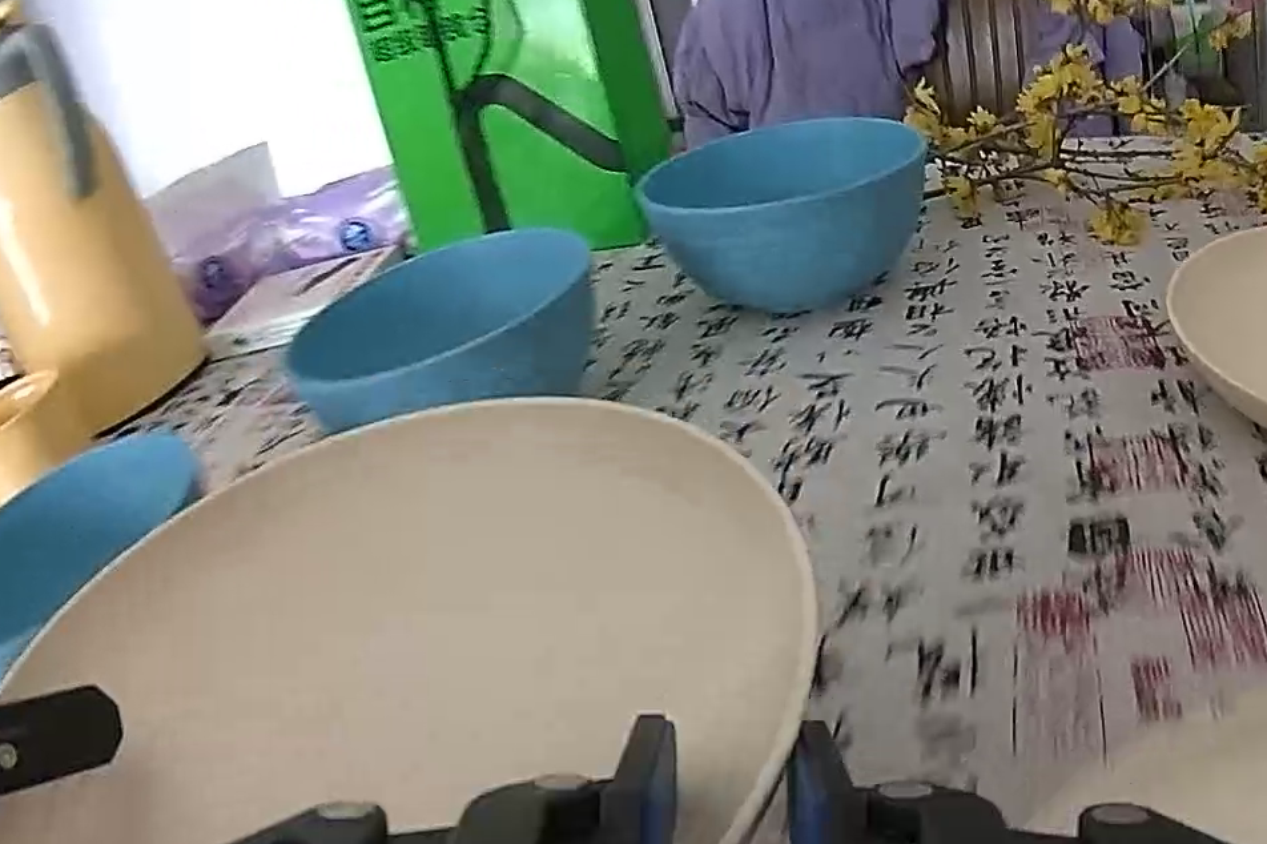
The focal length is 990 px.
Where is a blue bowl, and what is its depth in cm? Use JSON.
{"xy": [780, 218], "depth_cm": 41.8}
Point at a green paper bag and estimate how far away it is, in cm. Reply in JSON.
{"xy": [493, 8], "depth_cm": 54.4}
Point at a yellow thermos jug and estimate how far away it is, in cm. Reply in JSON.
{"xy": [56, 236], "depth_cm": 52.2}
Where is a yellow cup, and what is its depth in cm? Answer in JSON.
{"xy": [27, 429], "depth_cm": 45.7}
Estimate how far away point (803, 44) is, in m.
1.105
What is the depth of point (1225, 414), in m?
0.344
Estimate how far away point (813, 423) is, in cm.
39.7
